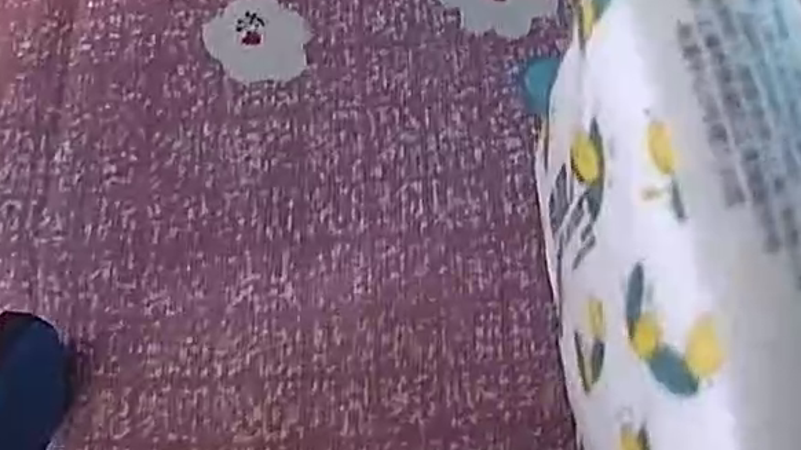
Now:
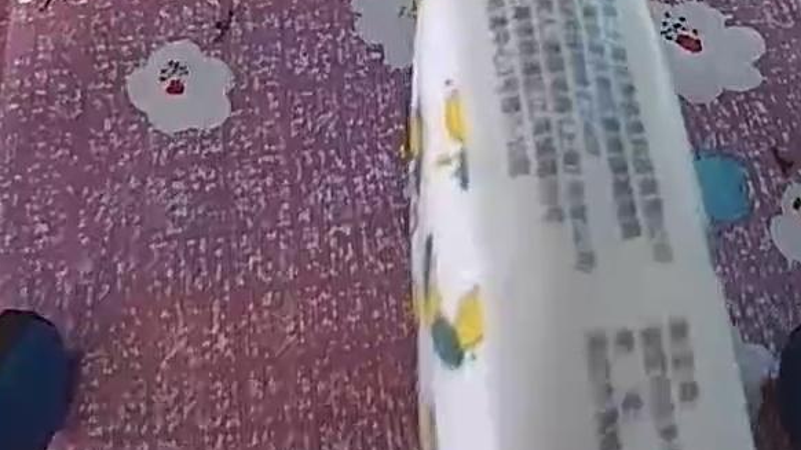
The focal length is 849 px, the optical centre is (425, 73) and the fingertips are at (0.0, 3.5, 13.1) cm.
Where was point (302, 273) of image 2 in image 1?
[372, 226]
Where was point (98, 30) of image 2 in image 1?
out of view
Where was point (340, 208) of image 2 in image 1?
[413, 165]
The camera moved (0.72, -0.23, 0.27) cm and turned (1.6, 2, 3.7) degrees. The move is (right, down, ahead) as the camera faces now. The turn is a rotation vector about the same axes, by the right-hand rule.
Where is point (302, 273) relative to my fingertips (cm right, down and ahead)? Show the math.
Match in image 1: (372, 226)
Lens distortion: small
Corrected for the turn = (372, 226) rotated by (-1.6, -2, -3.7) degrees = (353, 255)
Disparity in x = 353 - 302 = 51 px
Pixels from centre = 353 - 425 = -72 px
Depth = (focal length * move right - pixels from centre * move ahead) / disparity = (849 * 0.72 - (-72) * 0.27) / 51 = (611.28 - (-19.44)) / 51 = 630.72 / 51 = 12.4 cm
Right of the camera = (x - centre x) * depth / focal length = (302 - 425) * 12.4 / 849 = -1.8 cm
Down from the camera = (y - centre y) * depth / focal length = (273 - 73) * 12.4 / 849 = 2.9 cm
Offset = (right, down, depth) - fingertips = (-1.8, 2.9, 12.4) - (0.0, 3.5, 13.1) = (-1.8, -0.6, -0.7) cm
Would closing now pinch that exact spot? yes
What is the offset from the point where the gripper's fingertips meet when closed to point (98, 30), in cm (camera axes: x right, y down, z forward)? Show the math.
Match in image 1: out of view, so can't triangulate
Depth ≈ 14.2 cm
Right of the camera ≈ -5.8 cm
Down from the camera ≈ -0.8 cm
Offset = (right, down, depth) - fingertips = (-5.8, -0.8, 14.2) - (0.0, 3.5, 13.1) = (-5.8, -4.3, 1.1) cm
Would closing now pinch that exact spot? no
